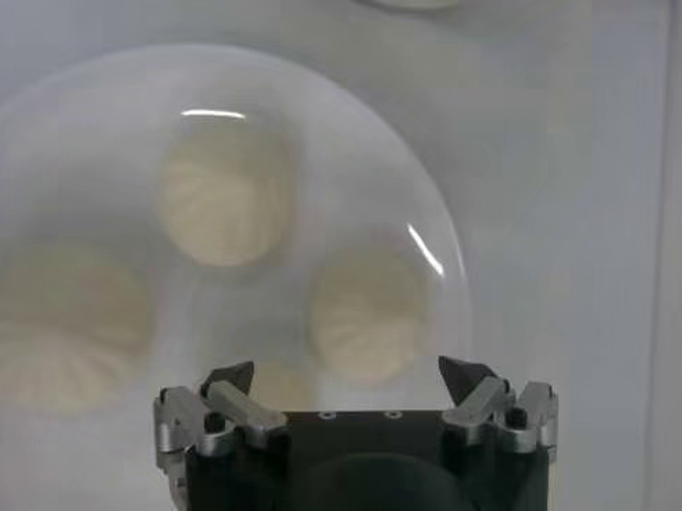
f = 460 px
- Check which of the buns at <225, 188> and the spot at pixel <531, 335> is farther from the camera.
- The spot at pixel <531, 335>
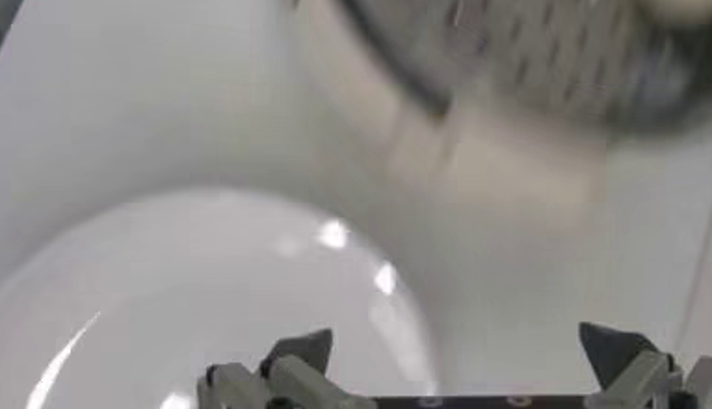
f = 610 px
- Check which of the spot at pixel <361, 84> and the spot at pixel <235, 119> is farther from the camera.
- The spot at pixel <235, 119>
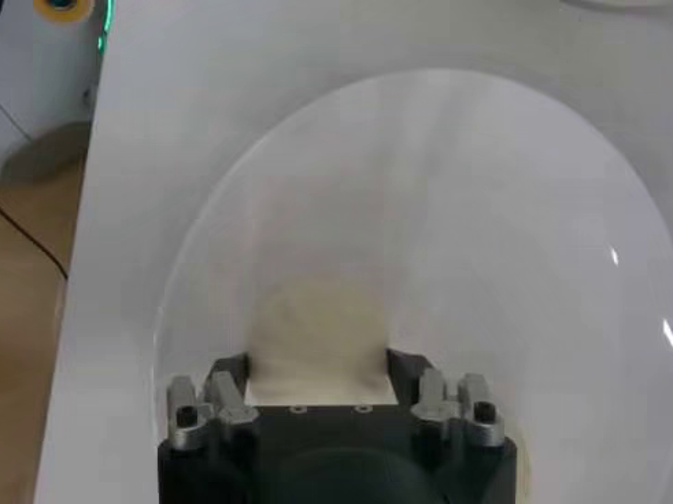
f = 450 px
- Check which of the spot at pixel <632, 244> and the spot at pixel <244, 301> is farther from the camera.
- The spot at pixel <632, 244>
